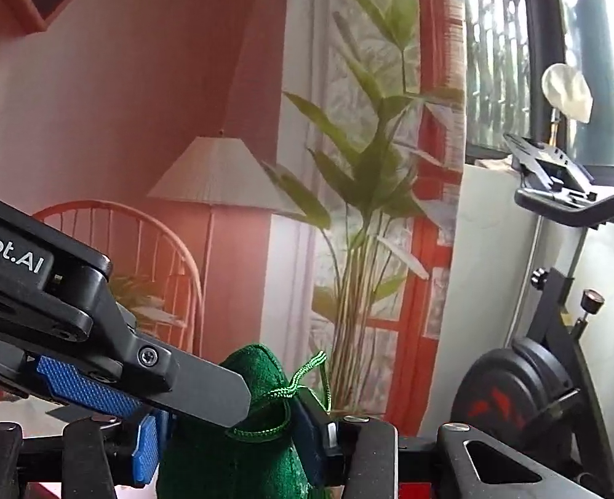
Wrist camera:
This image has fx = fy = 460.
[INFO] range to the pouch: 0.145 m
